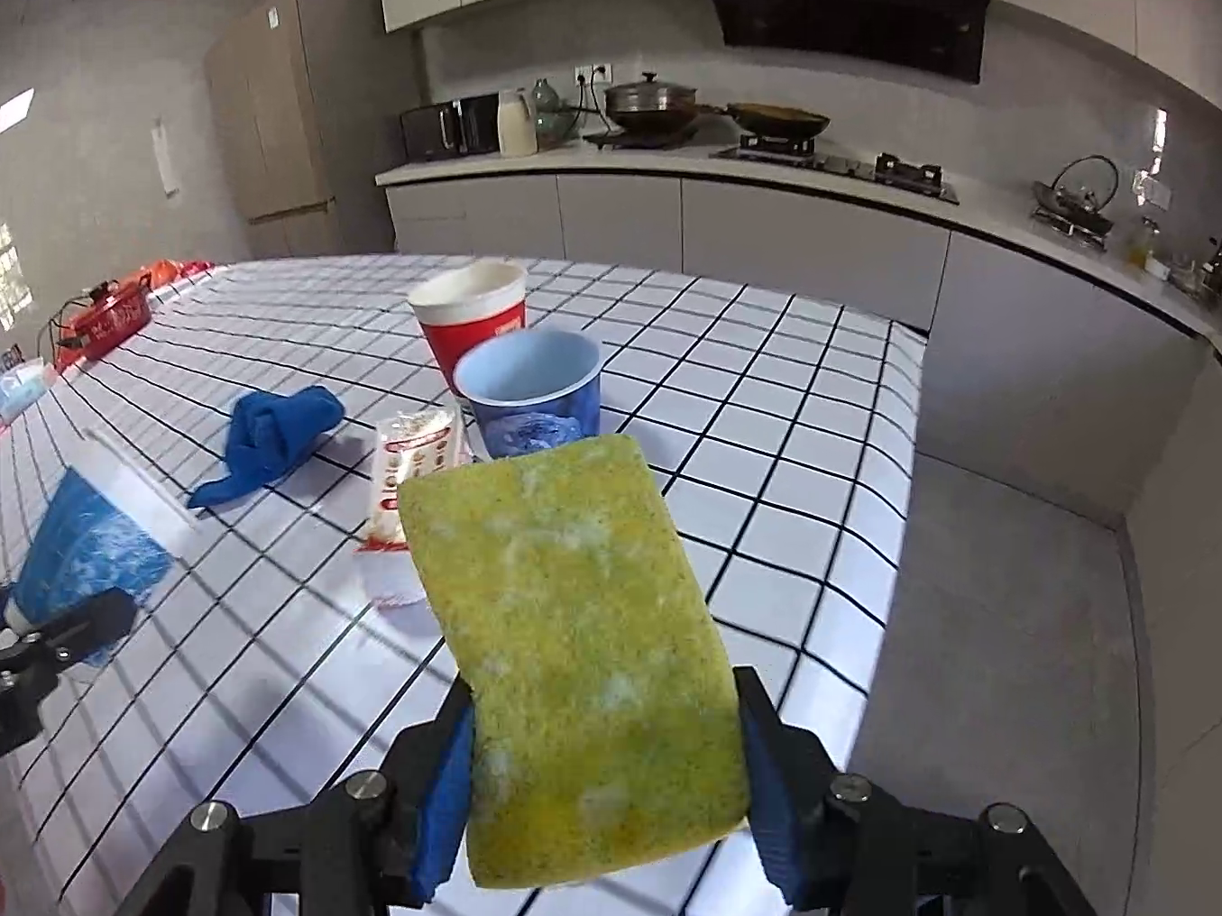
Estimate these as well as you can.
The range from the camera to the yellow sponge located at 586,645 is 11 centimeters.
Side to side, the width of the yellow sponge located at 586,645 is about 5 centimeters.
